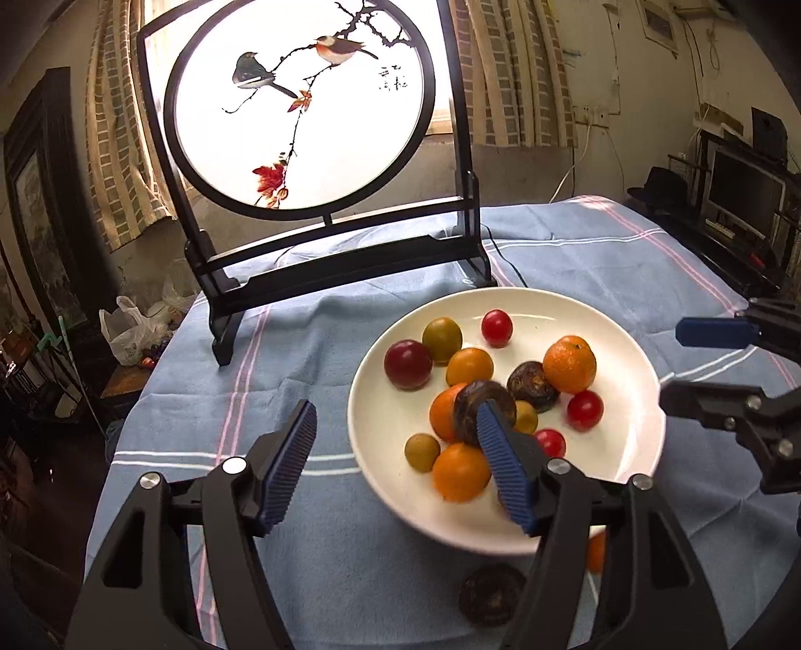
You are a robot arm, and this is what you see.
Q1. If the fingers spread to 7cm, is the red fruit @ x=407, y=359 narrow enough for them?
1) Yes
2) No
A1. 1)

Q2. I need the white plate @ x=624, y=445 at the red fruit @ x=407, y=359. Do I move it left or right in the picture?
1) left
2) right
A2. 1)

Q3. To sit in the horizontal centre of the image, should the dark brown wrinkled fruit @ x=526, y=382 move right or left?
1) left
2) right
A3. 1)

